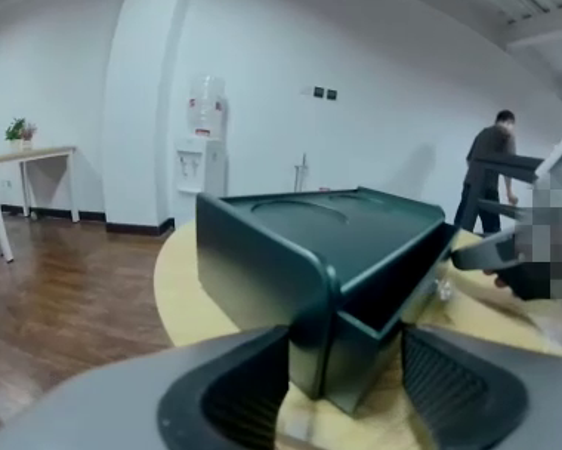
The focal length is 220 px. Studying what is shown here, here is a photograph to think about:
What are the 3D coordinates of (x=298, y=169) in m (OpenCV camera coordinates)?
(0.136, -0.476, 1.885)

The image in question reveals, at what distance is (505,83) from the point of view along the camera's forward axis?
1.489 m

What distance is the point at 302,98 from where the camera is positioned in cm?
170.4

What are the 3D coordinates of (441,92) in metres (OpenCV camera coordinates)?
(1.497, -1.346, 1.621)

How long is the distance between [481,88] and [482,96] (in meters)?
0.102

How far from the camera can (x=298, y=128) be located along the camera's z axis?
178.4cm

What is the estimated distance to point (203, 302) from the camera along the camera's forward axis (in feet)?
0.573

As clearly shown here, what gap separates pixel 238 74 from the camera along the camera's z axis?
1.637 m

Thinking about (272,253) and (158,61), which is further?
(158,61)

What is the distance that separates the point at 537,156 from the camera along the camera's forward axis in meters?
1.764

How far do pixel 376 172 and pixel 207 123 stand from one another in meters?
1.475

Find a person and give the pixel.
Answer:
(485, 147)

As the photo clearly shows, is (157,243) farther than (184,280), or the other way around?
(157,243)

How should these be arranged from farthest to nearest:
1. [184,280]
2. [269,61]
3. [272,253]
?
1. [269,61]
2. [184,280]
3. [272,253]

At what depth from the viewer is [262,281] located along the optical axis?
11.9 cm

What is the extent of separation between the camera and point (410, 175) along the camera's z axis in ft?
6.273

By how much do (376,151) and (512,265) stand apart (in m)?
1.953

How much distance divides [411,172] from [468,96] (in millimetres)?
1095
